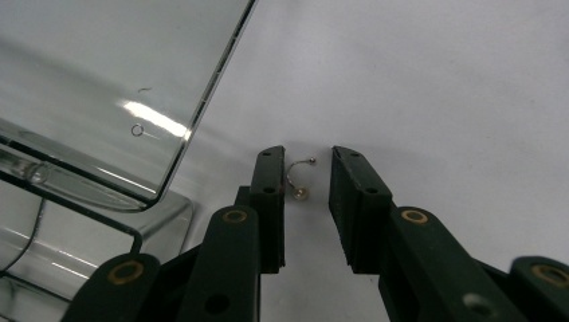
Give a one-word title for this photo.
Precision
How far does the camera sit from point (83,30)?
approx. 10.8 centimetres
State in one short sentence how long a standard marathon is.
A standard marathon is about 42.2 kilometers long.
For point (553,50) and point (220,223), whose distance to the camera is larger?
point (553,50)
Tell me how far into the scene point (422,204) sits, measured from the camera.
approx. 10.8 centimetres
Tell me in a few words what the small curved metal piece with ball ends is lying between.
Between two black gripper fingers.
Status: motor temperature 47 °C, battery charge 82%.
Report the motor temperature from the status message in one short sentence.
The motor temperature is 47 °C.
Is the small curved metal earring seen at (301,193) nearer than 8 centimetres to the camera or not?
no
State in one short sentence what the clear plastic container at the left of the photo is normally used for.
It is normally used for storing and organizing small items.
